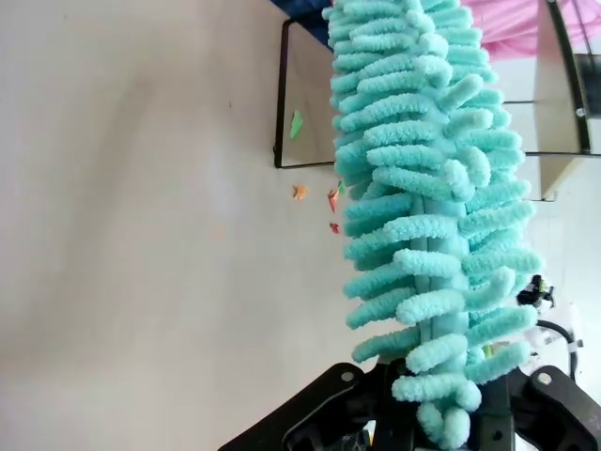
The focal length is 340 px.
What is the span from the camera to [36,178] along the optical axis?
0.200 metres

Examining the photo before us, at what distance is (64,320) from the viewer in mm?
228

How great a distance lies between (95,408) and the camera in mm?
246

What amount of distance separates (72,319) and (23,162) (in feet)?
0.451

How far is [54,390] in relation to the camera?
20.5cm

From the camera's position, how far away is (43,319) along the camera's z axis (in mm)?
206

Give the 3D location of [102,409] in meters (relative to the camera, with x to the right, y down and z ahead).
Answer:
(-0.195, 0.158, 0.255)

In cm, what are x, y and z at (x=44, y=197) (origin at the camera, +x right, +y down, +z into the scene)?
(-20.7, -3.6, 21.0)

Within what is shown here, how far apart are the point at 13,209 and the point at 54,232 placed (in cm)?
4.5

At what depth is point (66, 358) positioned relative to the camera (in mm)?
224

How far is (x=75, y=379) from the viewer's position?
23.1cm

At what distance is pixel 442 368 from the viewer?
0.090 m

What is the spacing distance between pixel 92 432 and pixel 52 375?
0.247ft

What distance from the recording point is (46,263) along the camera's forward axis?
21.3 centimetres

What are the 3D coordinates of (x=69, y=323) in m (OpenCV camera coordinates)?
(-0.202, 0.068, 0.233)
